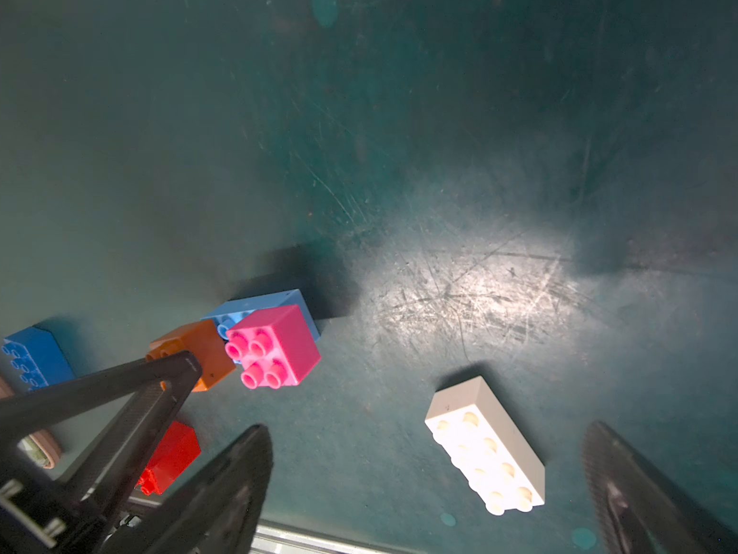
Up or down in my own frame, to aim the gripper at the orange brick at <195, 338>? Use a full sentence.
In the gripper's frame, pointing straight at the orange brick at <195, 338> requires the gripper to move down.

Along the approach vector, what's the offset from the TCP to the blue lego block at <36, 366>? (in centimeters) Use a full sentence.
The remaining forward travel before the fingers are even with the blue lego block at <36, 366> is 17.1 centimeters.

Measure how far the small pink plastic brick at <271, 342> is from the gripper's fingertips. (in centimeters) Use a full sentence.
The distance separating the small pink plastic brick at <271, 342> from the fingertips is 8.9 centimeters.

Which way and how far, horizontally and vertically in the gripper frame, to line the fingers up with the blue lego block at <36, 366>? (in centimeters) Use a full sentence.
To center the blue lego block at <36, 366> on the tool axis, the gripper moves 37.0 centimeters left and 13.3 centimeters down.

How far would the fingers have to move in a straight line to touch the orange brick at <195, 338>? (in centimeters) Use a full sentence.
The gap between the jaw tips and the orange brick at <195, 338> is about 15.2 centimeters.

